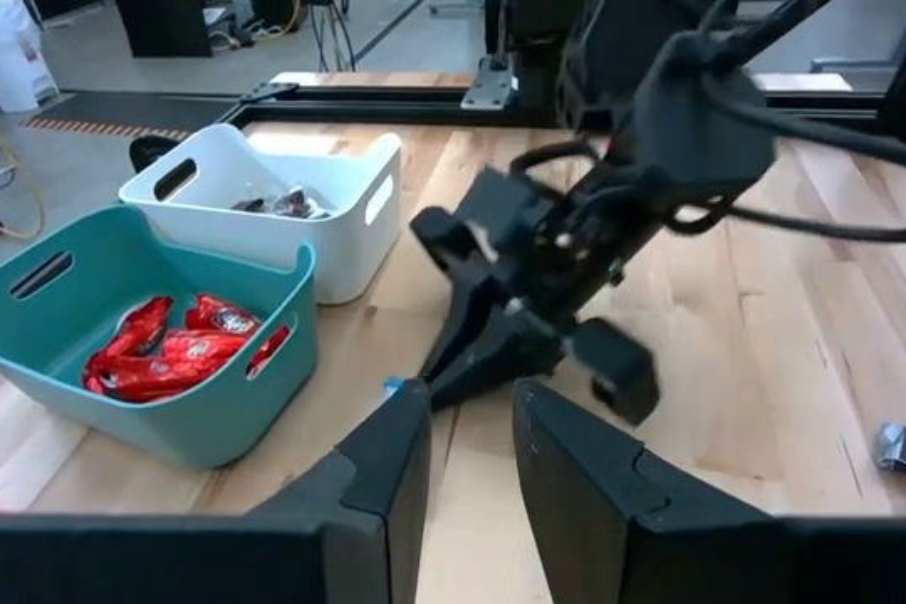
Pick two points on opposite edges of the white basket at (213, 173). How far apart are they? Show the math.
Real span ≈ 19.6 cm
Edges: (137, 205), (398, 221)
Span in pixels = √((398 − 137)² + (221 − 205)²) = 261 px
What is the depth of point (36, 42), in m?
3.336
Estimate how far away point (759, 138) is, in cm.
23.6
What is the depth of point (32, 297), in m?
0.363
